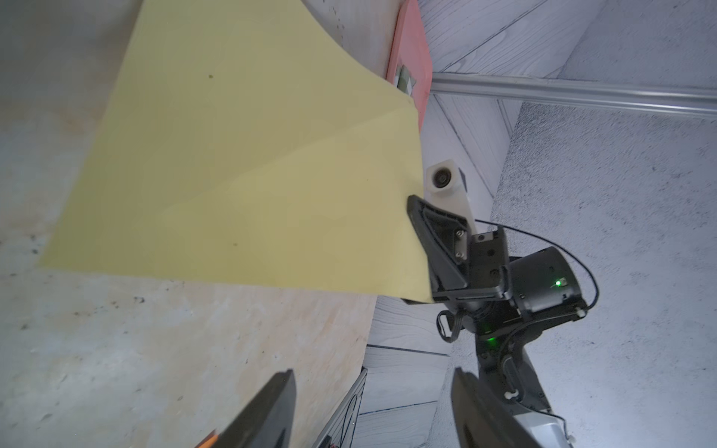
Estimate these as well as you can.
<question>Please tell me the depth of the surface at x=234, y=368 as seen from the camera.</question>
<answer>22.6 centimetres.</answer>
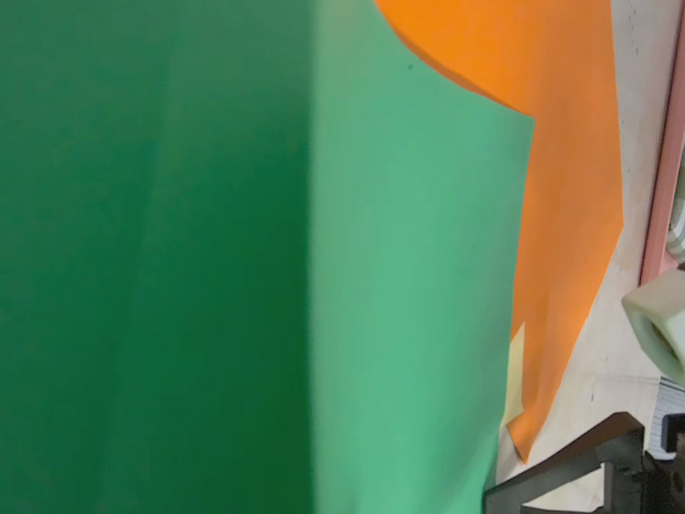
<question>Please tell me the depth of the surface at x=60, y=4 as seen from the camera.</question>
<answer>6.6 centimetres.</answer>
